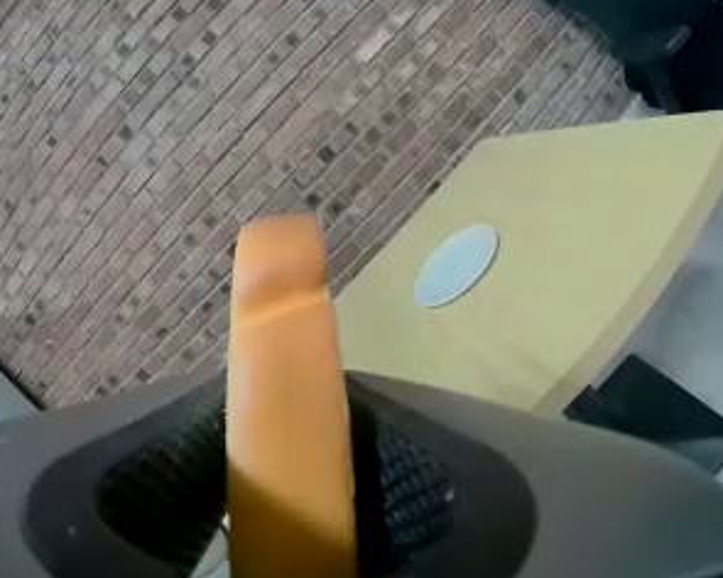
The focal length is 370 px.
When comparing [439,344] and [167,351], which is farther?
[167,351]

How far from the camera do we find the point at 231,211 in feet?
3.316

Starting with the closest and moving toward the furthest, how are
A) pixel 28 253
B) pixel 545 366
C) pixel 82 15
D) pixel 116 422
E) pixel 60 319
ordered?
pixel 116 422 < pixel 545 366 < pixel 82 15 < pixel 28 253 < pixel 60 319

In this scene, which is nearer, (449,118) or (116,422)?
(116,422)

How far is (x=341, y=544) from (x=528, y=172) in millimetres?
634

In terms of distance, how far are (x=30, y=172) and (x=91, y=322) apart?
1.797 feet

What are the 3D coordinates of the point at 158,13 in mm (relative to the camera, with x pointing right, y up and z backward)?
(-572, 788, -769)

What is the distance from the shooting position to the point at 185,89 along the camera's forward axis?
866 mm

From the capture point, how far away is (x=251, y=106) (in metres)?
0.917

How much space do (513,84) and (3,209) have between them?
1743 millimetres

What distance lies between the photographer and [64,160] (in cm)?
86.4

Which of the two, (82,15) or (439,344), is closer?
(439,344)

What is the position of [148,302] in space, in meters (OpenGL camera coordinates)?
(-0.666, -0.067, -1.064)

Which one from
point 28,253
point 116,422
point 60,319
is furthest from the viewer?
point 60,319

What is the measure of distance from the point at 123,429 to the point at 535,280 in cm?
44.6

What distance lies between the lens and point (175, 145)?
0.916 m

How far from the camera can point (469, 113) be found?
1.035 m

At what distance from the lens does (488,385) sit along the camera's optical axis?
15.35 inches

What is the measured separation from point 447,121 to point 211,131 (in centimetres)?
69.7

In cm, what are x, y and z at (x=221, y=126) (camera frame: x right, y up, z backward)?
(-38.8, 45.5, -92.2)

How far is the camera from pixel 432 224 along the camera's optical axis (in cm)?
77.3

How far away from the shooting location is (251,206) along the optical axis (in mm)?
1016

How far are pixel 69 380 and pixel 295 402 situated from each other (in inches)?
58.99
